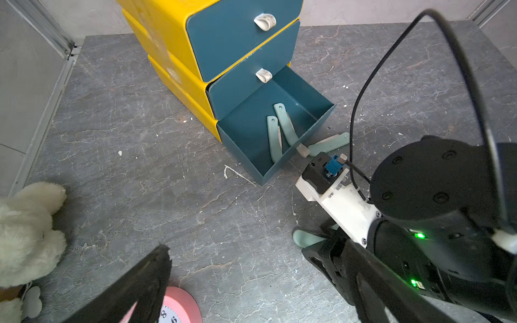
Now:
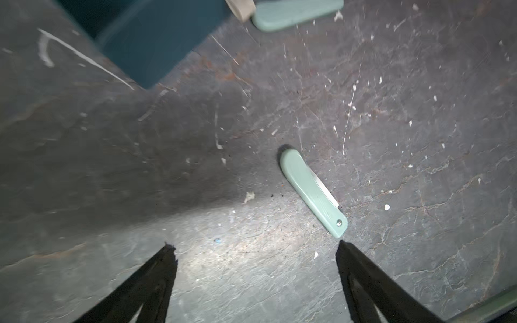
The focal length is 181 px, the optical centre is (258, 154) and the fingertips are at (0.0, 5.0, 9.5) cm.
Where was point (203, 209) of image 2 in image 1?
[287, 249]
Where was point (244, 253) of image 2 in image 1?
[312, 282]
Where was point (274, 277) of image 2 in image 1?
[333, 304]
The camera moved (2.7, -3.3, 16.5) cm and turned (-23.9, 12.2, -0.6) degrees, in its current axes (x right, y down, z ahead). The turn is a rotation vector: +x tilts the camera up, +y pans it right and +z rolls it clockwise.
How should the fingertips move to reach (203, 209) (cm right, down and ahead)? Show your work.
Same point in image 1: (287, 249)
Lens distortion: small, but non-square pixels can throw off triangulation
Estimated depth ≈ 15.7 cm
Right of the camera ≈ -4.7 cm
Down from the camera ≈ 4.5 cm
From the fingertips = (right, down, depth) - fingertips = (-4.7, 4.5, 15.7) - (0.0, 5.0, 9.5) = (-4.7, -0.5, 6.2) cm
Between the fingers? no
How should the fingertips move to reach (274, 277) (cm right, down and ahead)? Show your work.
Same point in image 1: (333, 304)
Lens distortion: small
Without the rotation = (333, 304) rotated by (23.9, -12.2, 0.6) degrees = (280, 201)
Shift in y = 201 - 277 = -76 px
Pixels from centre = 201 - 154 = 47 px
Depth = (focal length × move down - pixels from centre × move ahead) / shift = (181 × (-3.3) - 47 × 16.5) / (-76) = (-597.3 - 775.5) / (-76) = -1372.8 / (-76) = 18.1 cm
Right of the camera ≈ 1.6 cm
Down from the camera ≈ 11.6 cm
From the fingertips = (right, down, depth) - fingertips = (1.6, 11.6, 18.1) - (0.0, 5.0, 9.5) = (1.6, 6.6, 8.6) cm
Between the fingers? no
